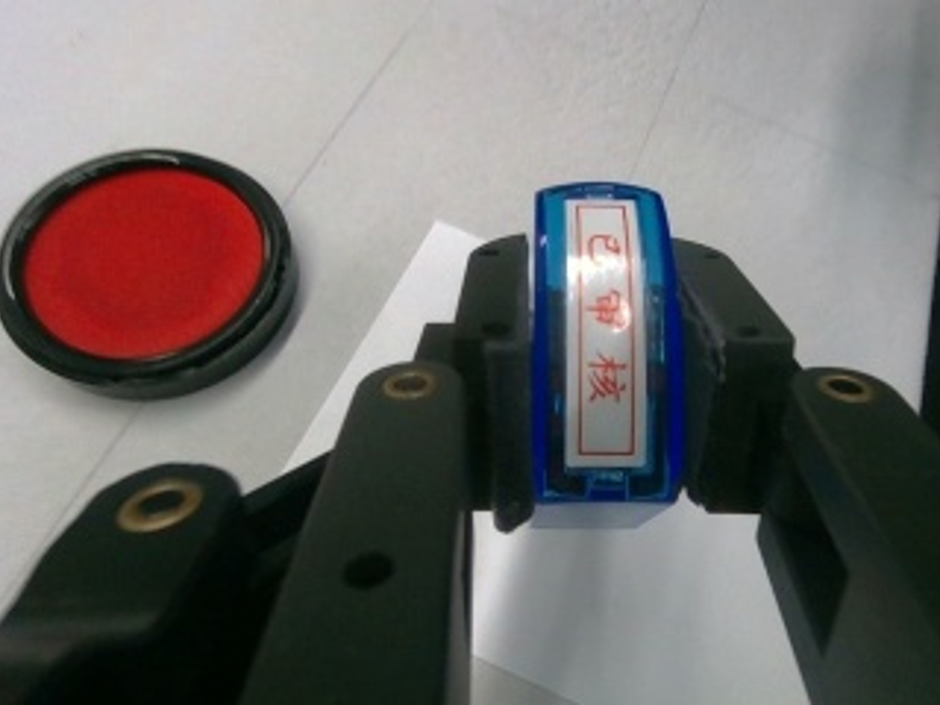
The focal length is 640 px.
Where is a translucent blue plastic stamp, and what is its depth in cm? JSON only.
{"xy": [606, 345], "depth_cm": 9.4}
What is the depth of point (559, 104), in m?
0.22
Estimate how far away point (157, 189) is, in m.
0.17
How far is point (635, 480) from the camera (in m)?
0.10
